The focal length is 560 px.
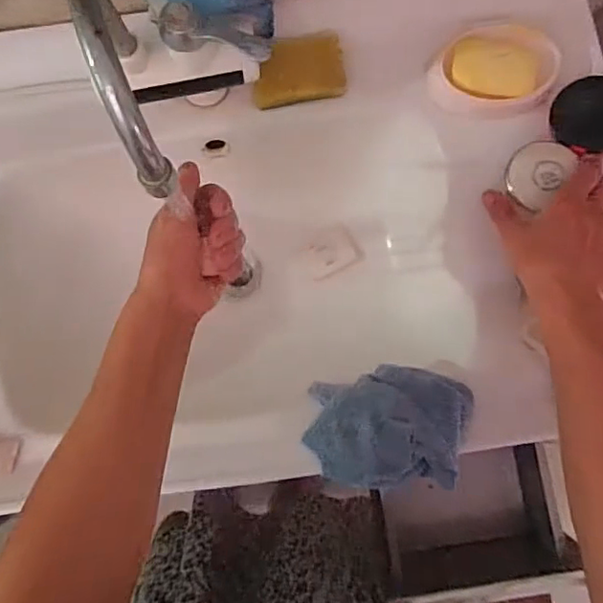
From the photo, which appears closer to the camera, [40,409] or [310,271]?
[40,409]

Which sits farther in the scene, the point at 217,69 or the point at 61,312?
the point at 61,312

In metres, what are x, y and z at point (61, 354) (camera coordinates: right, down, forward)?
(-0.247, 0.050, 0.567)

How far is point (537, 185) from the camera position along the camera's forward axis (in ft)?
1.71

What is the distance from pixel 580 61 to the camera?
0.55 metres

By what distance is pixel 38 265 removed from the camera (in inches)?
22.08

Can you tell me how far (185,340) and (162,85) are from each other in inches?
9.02

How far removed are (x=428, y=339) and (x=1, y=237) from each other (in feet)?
1.48

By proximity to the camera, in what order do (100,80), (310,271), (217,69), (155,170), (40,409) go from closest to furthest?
(100,80)
(155,170)
(217,69)
(40,409)
(310,271)

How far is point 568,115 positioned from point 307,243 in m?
0.31

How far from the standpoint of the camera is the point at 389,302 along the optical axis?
627 millimetres

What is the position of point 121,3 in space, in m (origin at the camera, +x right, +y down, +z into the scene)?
(-0.179, -0.296, 0.507)

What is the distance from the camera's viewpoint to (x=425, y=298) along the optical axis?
59.9 cm

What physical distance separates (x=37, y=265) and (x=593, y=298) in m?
0.51

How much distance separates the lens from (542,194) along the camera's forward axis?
51.7cm

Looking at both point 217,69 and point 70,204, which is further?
point 70,204

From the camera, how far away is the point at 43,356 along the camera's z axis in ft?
1.82

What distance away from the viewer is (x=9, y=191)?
545 millimetres

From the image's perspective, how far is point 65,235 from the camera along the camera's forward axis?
574 mm

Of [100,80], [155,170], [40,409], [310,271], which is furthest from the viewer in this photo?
[310,271]

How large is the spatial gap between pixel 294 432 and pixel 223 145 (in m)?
0.30

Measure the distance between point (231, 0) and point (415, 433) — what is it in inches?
15.79

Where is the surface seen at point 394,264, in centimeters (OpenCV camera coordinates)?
(10.2, -4.6, 62.2)
